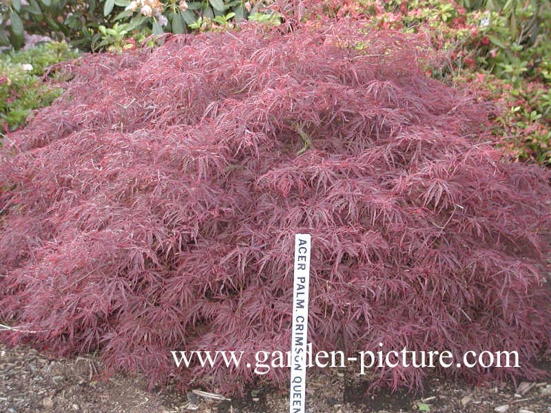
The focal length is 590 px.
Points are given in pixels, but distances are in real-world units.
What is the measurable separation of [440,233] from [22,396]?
2.01m

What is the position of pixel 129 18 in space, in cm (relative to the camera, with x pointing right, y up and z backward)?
(-138, 178, -555)

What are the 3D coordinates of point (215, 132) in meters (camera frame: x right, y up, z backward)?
(-0.26, 0.32, -2.53)

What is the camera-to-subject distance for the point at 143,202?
252 centimetres

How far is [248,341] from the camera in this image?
2.44m

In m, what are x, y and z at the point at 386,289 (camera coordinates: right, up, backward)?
(0.45, -0.34, -2.42)

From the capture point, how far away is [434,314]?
259 centimetres

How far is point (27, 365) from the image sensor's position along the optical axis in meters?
2.91

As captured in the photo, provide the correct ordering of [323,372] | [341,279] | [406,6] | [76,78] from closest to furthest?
1. [341,279]
2. [323,372]
3. [76,78]
4. [406,6]

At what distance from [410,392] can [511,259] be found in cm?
77

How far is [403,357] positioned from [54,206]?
1.82 metres

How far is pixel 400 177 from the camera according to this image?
97.9 inches

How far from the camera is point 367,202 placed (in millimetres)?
2402

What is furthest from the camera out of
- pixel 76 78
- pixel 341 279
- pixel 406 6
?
pixel 406 6

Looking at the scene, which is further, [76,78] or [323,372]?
[76,78]

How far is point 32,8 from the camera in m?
5.27

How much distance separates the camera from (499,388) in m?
2.79

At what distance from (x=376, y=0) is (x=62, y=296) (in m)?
3.40

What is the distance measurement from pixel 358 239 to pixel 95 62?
6.90ft

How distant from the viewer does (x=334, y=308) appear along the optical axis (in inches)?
93.3

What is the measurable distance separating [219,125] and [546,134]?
3.21 m

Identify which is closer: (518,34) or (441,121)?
(441,121)
